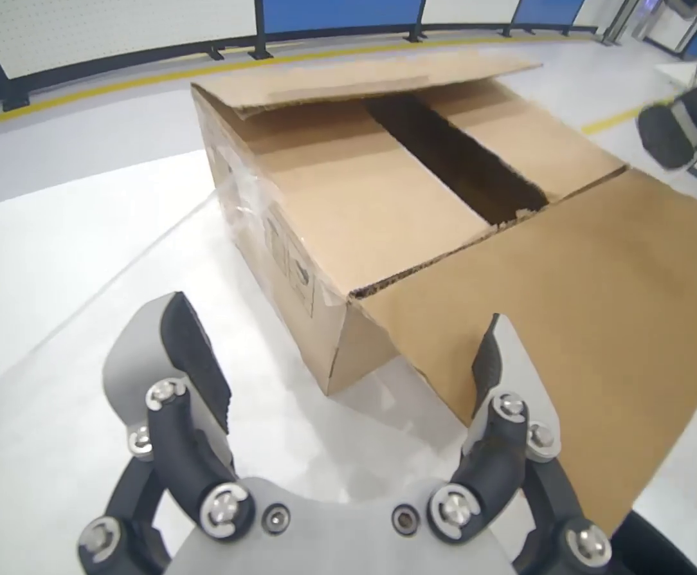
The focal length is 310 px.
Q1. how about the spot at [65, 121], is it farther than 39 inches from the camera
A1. Yep.

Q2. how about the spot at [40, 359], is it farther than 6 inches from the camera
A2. Yep.

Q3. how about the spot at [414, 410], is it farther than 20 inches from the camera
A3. Nope.

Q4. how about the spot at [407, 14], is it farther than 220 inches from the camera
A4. Nope.

